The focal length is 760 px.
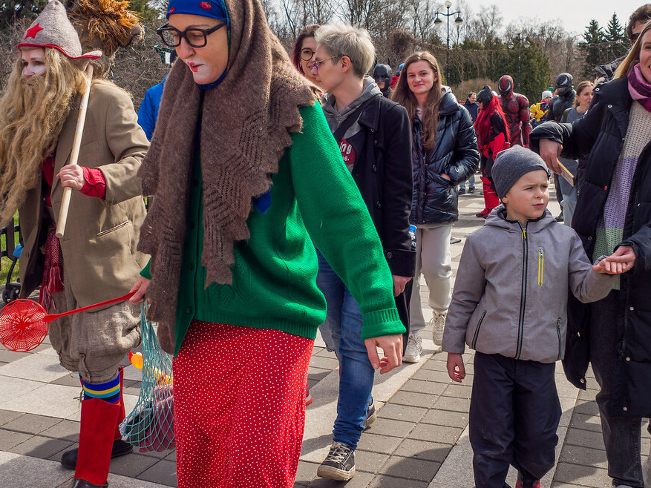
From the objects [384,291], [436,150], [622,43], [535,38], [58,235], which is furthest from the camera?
[535,38]

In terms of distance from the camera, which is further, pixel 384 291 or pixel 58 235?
pixel 58 235

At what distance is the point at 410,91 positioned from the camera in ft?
17.2

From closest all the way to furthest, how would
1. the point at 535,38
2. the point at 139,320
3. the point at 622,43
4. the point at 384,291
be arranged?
the point at 384,291
the point at 139,320
the point at 622,43
the point at 535,38

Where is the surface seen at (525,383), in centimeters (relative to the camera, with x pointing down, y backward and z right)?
(55, -296, 78)

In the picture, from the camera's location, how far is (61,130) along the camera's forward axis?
3.23 metres

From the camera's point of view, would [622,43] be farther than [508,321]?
Yes

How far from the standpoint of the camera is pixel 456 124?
531 cm

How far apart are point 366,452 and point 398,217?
1.17 m

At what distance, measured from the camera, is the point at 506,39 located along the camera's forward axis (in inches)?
2248

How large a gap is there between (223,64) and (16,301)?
1478mm

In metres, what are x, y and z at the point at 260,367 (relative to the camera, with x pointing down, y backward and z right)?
(0.35, -2.16, -0.18)

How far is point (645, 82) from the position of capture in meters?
2.99

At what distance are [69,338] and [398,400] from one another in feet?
6.54

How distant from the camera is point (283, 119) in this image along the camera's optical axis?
7.00 ft

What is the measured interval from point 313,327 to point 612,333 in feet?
4.75

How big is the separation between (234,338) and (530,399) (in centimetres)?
135

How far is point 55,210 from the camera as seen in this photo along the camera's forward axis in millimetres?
3147

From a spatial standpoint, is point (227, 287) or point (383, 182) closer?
point (227, 287)

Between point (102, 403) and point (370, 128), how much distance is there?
1.74m

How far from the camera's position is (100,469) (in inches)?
127

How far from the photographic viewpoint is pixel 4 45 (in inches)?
972

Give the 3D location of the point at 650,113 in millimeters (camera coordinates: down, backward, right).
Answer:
(-527, -3021, 1307)
